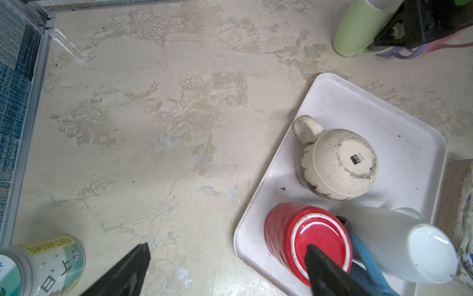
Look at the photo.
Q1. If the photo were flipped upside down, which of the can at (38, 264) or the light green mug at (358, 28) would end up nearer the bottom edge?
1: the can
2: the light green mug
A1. 2: the light green mug

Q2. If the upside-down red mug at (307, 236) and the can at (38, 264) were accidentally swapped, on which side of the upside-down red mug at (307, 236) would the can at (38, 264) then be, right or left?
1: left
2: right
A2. 2: right

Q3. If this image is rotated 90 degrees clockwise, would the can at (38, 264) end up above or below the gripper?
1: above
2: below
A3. 1: above

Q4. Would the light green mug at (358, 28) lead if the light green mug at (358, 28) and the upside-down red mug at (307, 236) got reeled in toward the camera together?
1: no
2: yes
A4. 1: no

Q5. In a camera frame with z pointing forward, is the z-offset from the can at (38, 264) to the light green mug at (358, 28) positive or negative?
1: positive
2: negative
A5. 1: positive

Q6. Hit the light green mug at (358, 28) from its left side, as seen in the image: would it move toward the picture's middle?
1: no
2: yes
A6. 1: no

